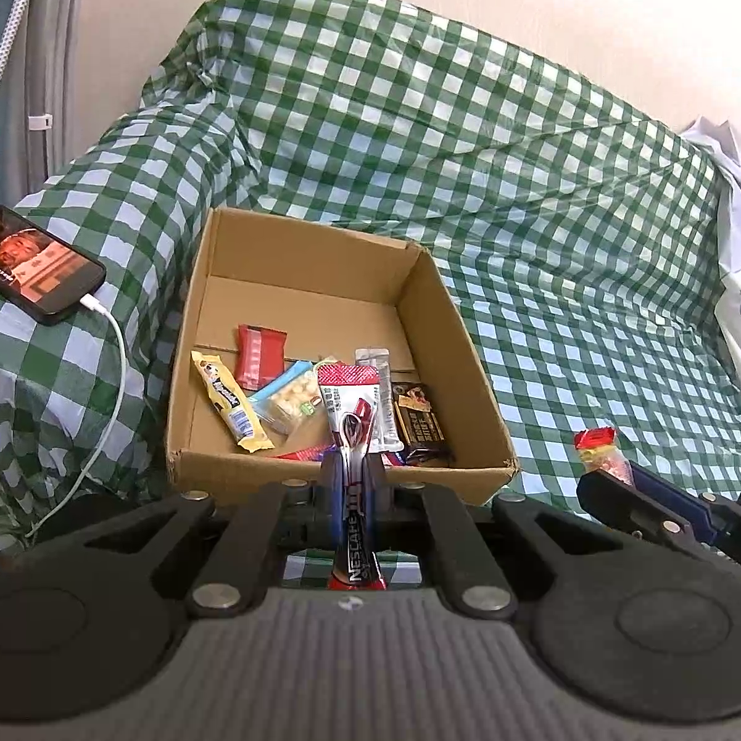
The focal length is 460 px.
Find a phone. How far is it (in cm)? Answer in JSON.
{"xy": [24, 270], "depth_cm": 28.9}
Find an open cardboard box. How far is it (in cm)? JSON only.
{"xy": [445, 321], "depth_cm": 52.5}
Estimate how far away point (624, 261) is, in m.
0.910
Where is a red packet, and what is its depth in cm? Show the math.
Location: (258, 355)
Endpoints: (237, 356), (284, 360)
Apparent size = √((284 - 237)² + (360 - 356)²) = 47 px
Actual size ≈ 5.1 cm
Distance = focal length × actual size / apparent size = 460 × 5.1 / 47 = 49.9 cm
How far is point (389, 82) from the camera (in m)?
0.723
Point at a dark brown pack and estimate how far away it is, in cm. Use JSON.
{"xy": [420, 422], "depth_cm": 47.7}
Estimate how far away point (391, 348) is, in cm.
58.0
